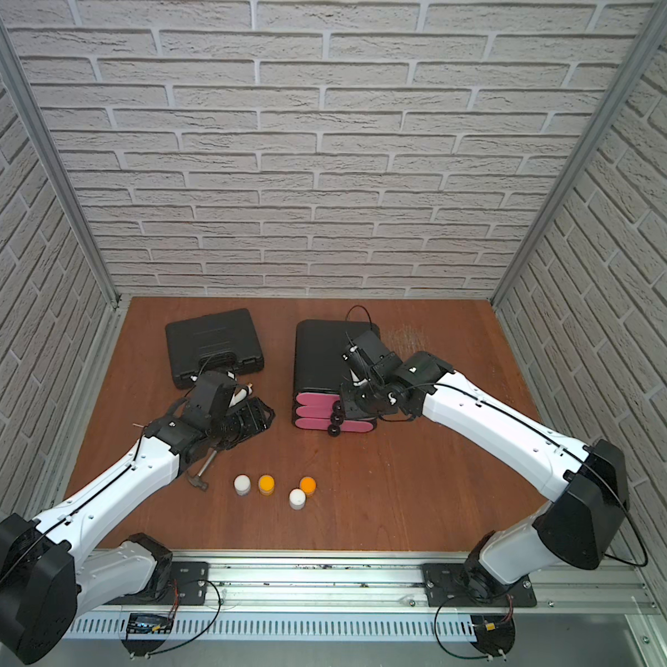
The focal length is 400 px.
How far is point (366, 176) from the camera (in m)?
0.969
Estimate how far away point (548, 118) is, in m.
0.862
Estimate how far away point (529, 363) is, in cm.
111.3
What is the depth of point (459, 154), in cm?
92.6
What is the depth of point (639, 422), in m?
0.764
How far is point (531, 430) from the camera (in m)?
0.477
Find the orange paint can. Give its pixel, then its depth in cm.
(307, 484), 85.6 cm
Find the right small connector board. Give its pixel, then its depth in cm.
(494, 633), 72.5 cm
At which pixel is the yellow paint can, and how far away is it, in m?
(266, 485), 0.845 m
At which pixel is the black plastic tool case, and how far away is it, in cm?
(233, 335), 107.6 cm
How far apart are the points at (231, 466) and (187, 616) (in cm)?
28.3
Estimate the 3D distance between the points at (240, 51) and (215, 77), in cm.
6.9
